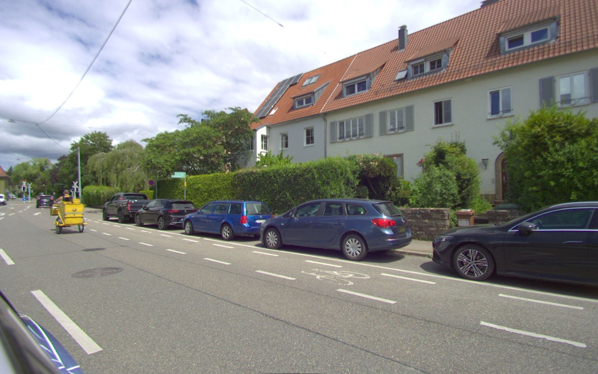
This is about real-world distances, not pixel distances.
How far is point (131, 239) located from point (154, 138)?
13.7 m

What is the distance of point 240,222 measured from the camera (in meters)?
10.6

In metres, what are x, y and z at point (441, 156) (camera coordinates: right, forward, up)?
(5.78, 12.22, 1.11)

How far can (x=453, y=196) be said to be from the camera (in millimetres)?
10637

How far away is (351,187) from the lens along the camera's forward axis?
14394 millimetres

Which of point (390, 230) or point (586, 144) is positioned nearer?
point (390, 230)

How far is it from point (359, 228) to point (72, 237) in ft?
36.2

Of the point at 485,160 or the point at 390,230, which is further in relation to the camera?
the point at 485,160

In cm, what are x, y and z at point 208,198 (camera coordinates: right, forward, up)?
(-522, 1892, -77)

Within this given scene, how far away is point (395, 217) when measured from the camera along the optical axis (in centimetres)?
741

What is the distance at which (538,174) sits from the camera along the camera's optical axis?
27.1 feet

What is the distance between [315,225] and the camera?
8.16m

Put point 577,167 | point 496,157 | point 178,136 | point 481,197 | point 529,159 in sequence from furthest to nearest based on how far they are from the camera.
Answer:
point 178,136 > point 496,157 > point 481,197 > point 529,159 > point 577,167

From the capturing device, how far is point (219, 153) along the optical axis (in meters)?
22.5

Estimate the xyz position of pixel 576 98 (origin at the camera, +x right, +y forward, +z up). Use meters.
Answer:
(12.93, 14.22, 3.89)

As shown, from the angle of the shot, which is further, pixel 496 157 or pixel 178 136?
pixel 178 136

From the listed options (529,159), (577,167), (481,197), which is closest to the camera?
(577,167)

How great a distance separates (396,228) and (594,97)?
1337 cm

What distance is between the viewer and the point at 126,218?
1807 centimetres

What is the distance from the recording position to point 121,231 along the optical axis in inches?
561

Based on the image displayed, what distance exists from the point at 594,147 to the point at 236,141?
19.8 meters

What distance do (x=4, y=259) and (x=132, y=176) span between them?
22.7 metres

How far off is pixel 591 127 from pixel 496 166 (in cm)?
882
